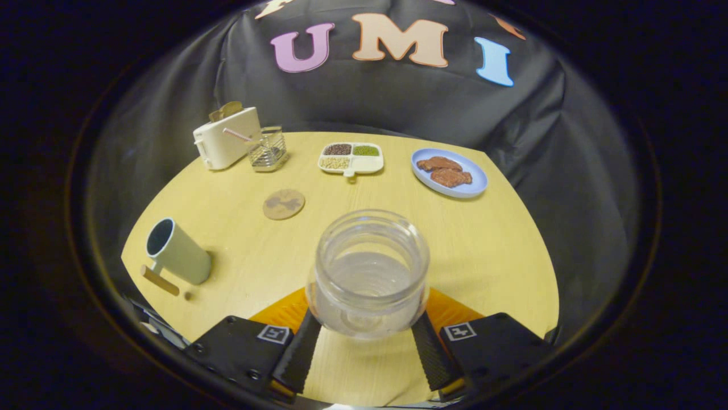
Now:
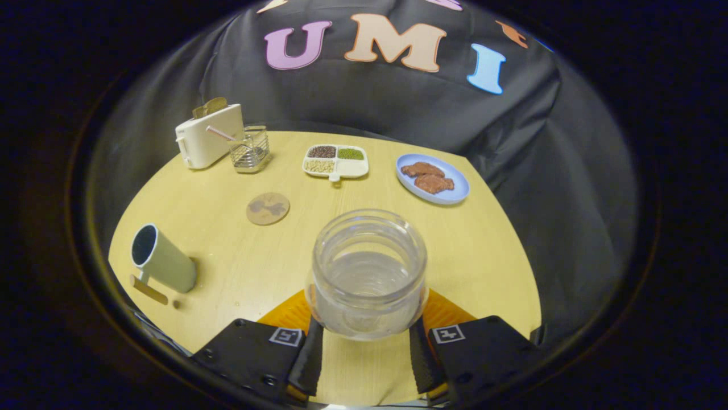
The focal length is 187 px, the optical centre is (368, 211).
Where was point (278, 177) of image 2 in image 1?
[294, 175]
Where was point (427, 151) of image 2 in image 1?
[444, 146]
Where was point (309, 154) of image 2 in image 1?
[325, 152]
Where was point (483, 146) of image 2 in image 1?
[501, 140]
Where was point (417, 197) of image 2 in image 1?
[434, 191]
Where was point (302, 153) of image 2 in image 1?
[318, 151]
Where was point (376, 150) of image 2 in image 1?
[392, 146]
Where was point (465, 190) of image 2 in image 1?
[483, 183]
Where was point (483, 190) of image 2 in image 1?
[502, 183]
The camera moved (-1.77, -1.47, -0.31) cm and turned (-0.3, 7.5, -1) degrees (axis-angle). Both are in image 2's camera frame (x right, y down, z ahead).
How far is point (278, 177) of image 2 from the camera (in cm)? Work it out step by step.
In image 1: (294, 175)
Lens distortion: too large to triangulate
Depth by eye ≈ 38.2 cm
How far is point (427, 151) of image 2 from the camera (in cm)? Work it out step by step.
In image 1: (444, 146)
Lens distortion: too large to triangulate
Depth by eye ≈ 58.4 cm
